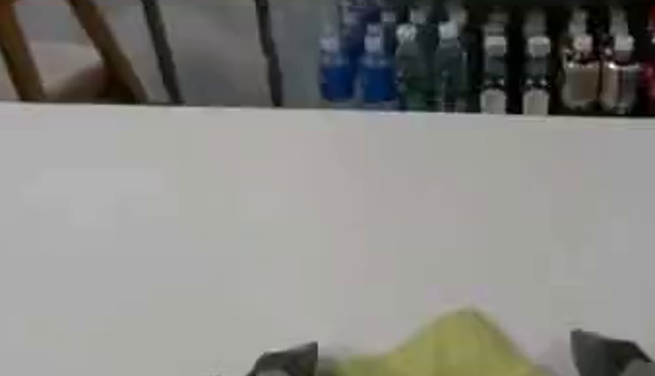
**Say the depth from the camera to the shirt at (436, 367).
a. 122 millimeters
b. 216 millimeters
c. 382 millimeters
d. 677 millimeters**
b

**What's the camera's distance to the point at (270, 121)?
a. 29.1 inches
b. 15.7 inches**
b

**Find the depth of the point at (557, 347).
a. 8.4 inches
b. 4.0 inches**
a

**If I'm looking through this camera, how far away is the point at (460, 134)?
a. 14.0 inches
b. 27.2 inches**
a

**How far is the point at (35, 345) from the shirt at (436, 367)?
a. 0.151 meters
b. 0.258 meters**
a

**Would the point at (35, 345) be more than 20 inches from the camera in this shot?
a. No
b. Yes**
a

